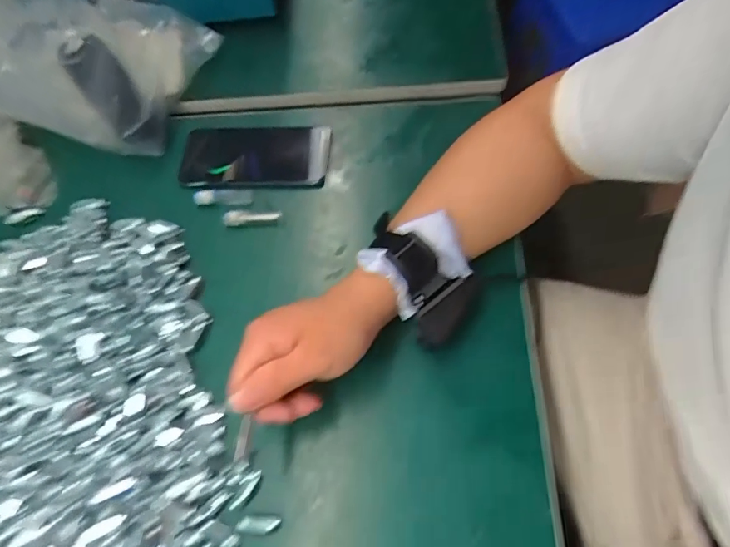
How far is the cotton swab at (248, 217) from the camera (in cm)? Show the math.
Edge pixels: (222, 217), (281, 217)
True size ~ 5.7 cm
Apparent size = 281 - 222 = 59 px
Focal length ~ 470 px
Distance from the camera = focal length * true size / apparent size = 470 * 5.7 / 59 = 45.4 cm
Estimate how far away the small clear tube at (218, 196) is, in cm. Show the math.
Edge pixels: (192, 197), (252, 197)
True size ~ 6.0 cm
Apparent size = 252 - 192 = 60 px
Distance from the camera = focal length * true size / apparent size = 470 * 6.0 / 60 = 47.0 cm
